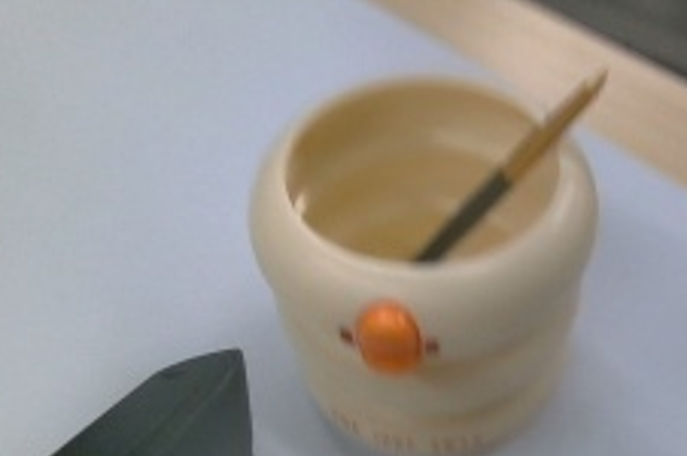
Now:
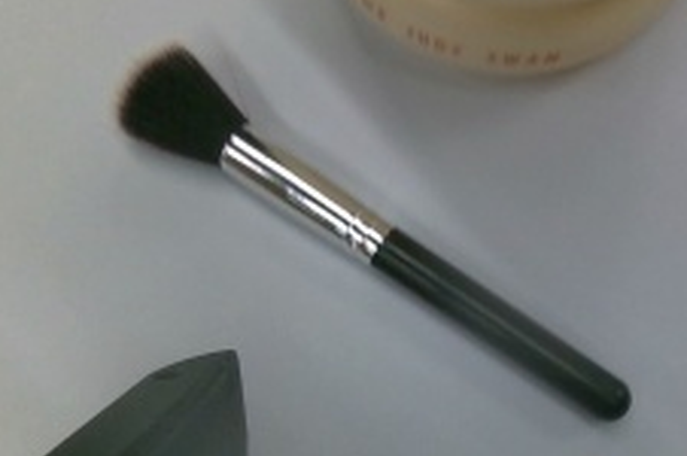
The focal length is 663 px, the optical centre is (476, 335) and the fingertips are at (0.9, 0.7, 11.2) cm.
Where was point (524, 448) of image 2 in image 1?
out of view
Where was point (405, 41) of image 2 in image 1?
[375, 446]
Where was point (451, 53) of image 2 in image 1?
[406, 447]
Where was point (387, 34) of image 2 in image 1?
[362, 444]
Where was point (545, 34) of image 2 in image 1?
[469, 425]
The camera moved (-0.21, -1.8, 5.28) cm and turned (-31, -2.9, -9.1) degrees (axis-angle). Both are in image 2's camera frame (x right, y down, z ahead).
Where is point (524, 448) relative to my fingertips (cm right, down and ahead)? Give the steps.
Match in image 1: out of view, so can't triangulate
Depth ~ 17.4 cm
Right of the camera = (x - centre x) * depth / focal length = (524 - 476) * 17.4 / 663 = 1.3 cm
Down from the camera = (y - centre y) * depth / focal length = (448 - 335) * 17.4 / 663 = 3.0 cm
From the fingertips = (right, down, depth) - fingertips = (1.3, 3.0, 17.4) - (0.9, 0.7, 11.2) = (0.4, 2.3, 6.2) cm
Would the fingertips close on that exact spot? no
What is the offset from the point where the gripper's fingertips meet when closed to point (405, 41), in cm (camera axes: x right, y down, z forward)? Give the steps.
Match in image 1: (375, 446)
Lens distortion: small, but the parallax is too slight for a reliable depth
Depth ~ 16.2 cm
Right of the camera = (x - centre x) * depth / focal length = (405 - 476) * 16.2 / 663 = -1.7 cm
Down from the camera = (y - centre y) * depth / focal length = (41 - 335) * 16.2 / 663 = -7.2 cm
From the fingertips = (right, down, depth) - fingertips = (-1.7, -7.2, 16.2) - (0.9, 0.7, 11.2) = (-2.6, -7.9, 5.0) cm
Would the fingertips close on that exact spot? no
